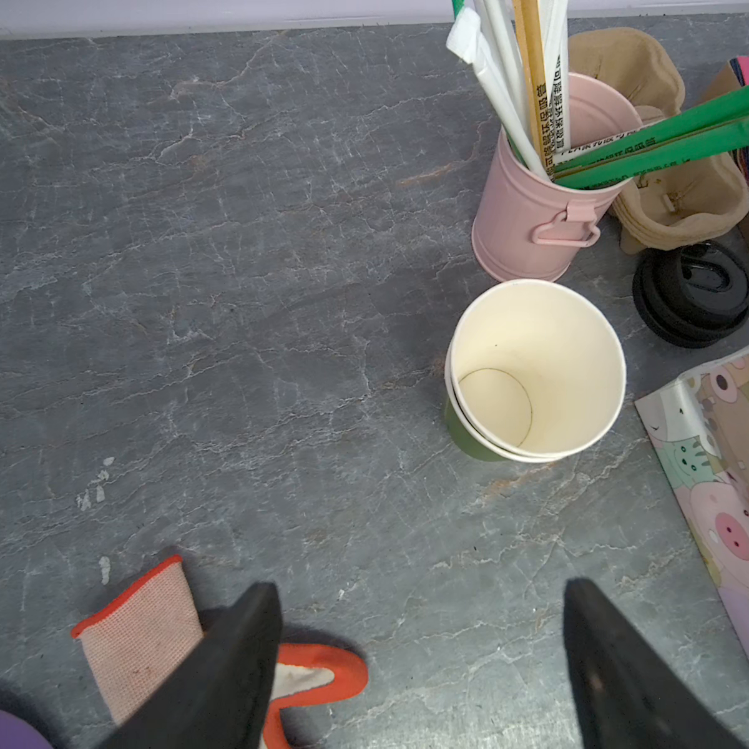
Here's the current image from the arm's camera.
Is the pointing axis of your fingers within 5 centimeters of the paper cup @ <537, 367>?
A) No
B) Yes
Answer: A) No
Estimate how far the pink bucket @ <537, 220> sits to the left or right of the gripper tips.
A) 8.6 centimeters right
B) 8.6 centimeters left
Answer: A) 8.6 centimeters right
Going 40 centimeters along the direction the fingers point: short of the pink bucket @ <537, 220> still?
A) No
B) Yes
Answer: A) No
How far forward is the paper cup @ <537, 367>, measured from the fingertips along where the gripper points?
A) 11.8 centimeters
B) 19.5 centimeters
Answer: B) 19.5 centimeters
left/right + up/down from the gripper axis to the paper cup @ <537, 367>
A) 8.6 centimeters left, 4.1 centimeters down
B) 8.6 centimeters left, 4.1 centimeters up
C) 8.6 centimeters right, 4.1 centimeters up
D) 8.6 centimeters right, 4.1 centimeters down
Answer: D) 8.6 centimeters right, 4.1 centimeters down
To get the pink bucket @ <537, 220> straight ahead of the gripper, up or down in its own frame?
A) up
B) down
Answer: A) up
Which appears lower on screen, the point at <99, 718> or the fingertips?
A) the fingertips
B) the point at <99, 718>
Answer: B) the point at <99, 718>
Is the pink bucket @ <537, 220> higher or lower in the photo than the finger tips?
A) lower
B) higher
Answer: B) higher
